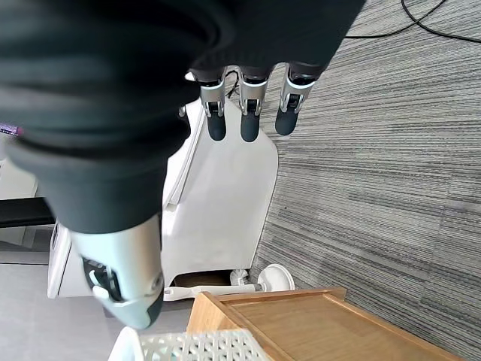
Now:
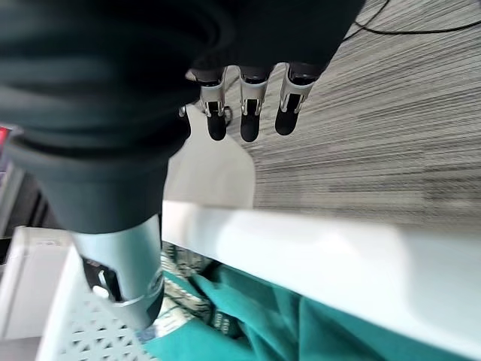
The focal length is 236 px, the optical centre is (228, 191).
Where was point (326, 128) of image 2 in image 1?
[356, 131]
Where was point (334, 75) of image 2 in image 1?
[375, 73]
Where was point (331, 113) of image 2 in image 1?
[364, 116]
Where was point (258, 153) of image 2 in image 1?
[283, 145]
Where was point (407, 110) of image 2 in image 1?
[445, 129]
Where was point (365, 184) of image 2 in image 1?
[385, 198]
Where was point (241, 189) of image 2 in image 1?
[262, 181]
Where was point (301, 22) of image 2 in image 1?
on the gripper
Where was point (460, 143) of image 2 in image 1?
out of view
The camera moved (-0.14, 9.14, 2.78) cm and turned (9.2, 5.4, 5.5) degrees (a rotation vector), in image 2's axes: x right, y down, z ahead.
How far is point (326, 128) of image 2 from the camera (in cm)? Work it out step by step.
Same point in image 1: (356, 131)
Lens distortion: small
Corrected for the turn = (356, 131) rotated by (-9.2, -5.4, -5.5) degrees = (321, 162)
Parallax in y = 162 - 128 = 34 px
Pixels from centre = 162 - 191 = -29 px
Depth = (focal length * move down - pixels from centre * move ahead) / parallax = (236 * 9.14 - (-29) * 2.78) / 34 = (2157.04 - (-80.62)) / 34 = 2237.66 / 34 = 65.8 cm
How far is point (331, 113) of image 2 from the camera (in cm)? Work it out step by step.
Same point in image 1: (364, 116)
Lens distortion: small
Corrected for the turn = (364, 116) rotated by (-9.2, -5.4, -5.5) degrees = (326, 148)
Parallax in y = 148 - 113 = 35 px
Pixels from centre = 148 - 191 = -43 px
Depth = (focal length * move down - pixels from centre * move ahead) / parallax = (236 * 9.14 - (-43) * 2.78) / 35 = (2157.04 - (-119.54)) / 35 = 2276.58 / 35 = 65.0 cm
